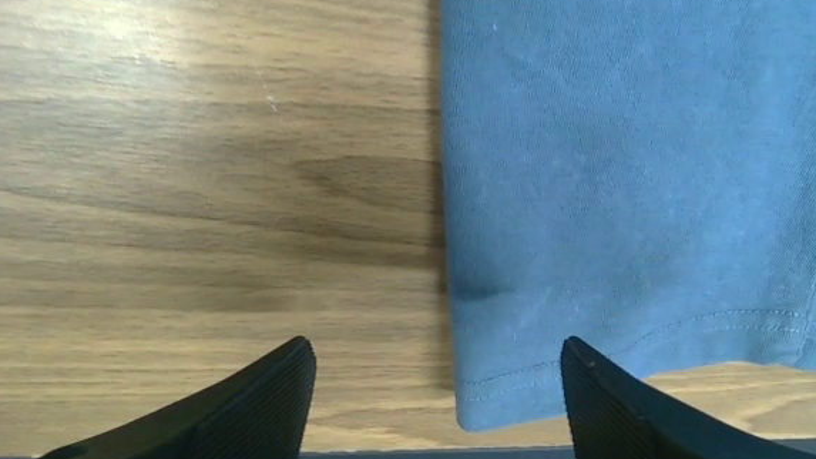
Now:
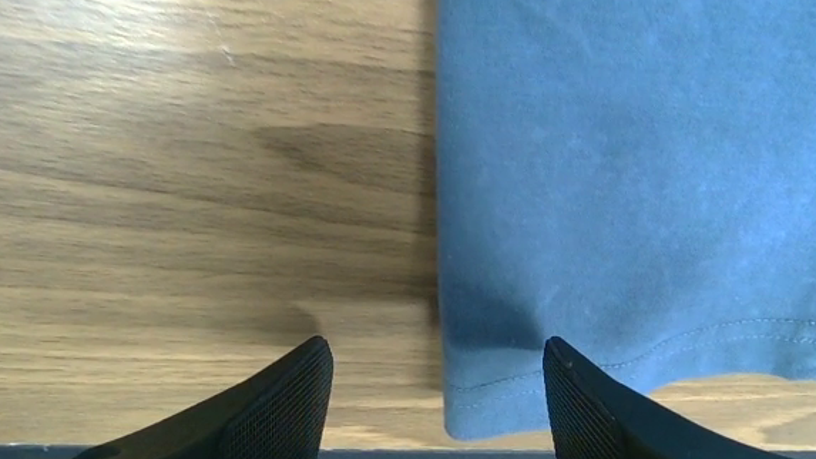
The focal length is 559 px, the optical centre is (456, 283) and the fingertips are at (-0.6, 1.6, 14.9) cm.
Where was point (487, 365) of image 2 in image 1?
[492, 360]
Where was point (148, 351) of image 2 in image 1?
[193, 361]
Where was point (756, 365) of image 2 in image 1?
[731, 353]
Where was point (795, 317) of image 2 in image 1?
[760, 307]
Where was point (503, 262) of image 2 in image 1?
[503, 268]
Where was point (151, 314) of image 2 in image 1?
[197, 327]
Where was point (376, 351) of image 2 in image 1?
[394, 355]
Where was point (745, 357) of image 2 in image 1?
[720, 346]
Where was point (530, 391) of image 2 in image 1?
[532, 383]
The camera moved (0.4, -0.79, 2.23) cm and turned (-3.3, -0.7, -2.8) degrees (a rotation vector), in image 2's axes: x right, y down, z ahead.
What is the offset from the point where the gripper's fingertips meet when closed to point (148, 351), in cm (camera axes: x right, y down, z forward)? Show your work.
Match in image 1: (193, 361)
Lens distortion: small
Corrected for the turn = (193, 361) rotated by (3.3, 0.7, 2.8) degrees = (200, 315)
Shift in x = 200 - 148 = 52 px
Pixels from centre = 200 - 456 = -256 px
Depth = (focal length * move right - pixels from centre * move ahead) / shift = (559 * 0.4 - (-256) * 2.23) / 52 = (223.6 - (-570.88)) / 52 = 794.48 / 52 = 15.3 cm
Right of the camera = (x - centre x) * depth / focal length = (148 - 456) * 15.3 / 559 = -8.4 cm
Down from the camera = (y - centre y) * depth / focal length = (351 - 283) * 15.3 / 559 = 1.9 cm
Offset = (right, down, depth) - fingertips = (-8.4, 1.9, 15.3) - (-0.6, 1.6, 14.9) = (-7.8, 0.3, 0.4) cm
If I closed now, would that point be between the fingertips? no
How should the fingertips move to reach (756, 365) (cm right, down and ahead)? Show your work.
Match in image 1: (731, 353)
Lens distortion: small
Corrected for the turn = (731, 353) rotated by (3.3, 0.7, 2.8) degrees = (735, 334)
Shift in y = 334 - 365 = -31 px
Pixels from centre = 334 - 283 = 51 px
Depth = (focal length * move down - pixels from centre * move ahead) / shift = (559 * (-0.79) - 51 * 2.23) / (-31) = (-441.61 - 113.73) / (-31) = -555.34 / (-31) = 17.9 cm
Right of the camera = (x - centre x) * depth / focal length = (756 - 456) * 17.9 / 559 = 9.6 cm
Down from the camera = (y - centre y) * depth / focal length = (365 - 283) * 17.9 / 559 = 2.6 cm
Offset = (right, down, depth) - fingertips = (9.6, 2.6, 17.9) - (-0.6, 1.6, 14.9) = (10.2, 1.0, 3.0) cm
If I closed now, would that point be between the fingertips? no
